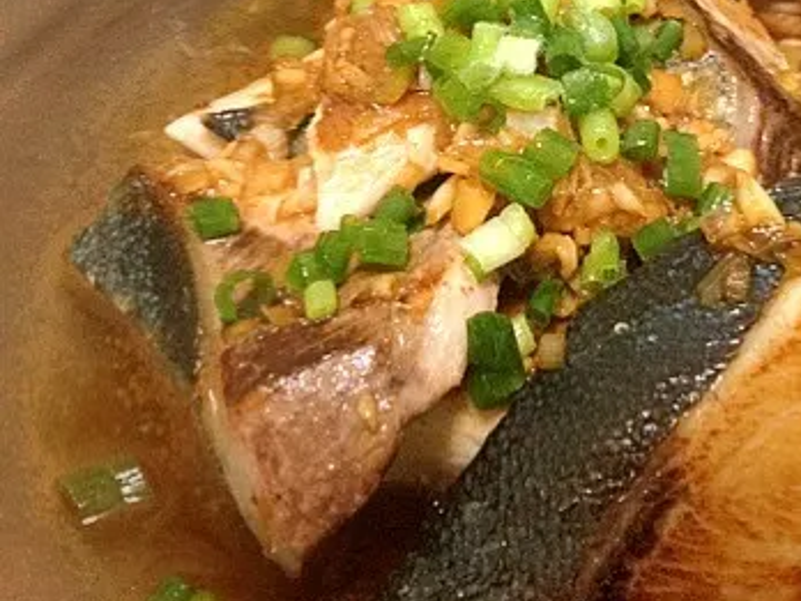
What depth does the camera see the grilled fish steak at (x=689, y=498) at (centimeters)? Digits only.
26.9

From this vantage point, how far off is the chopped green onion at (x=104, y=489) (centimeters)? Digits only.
29.0

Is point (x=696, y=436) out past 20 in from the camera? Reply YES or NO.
NO

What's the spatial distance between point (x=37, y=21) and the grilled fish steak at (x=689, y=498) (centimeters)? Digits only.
14.2

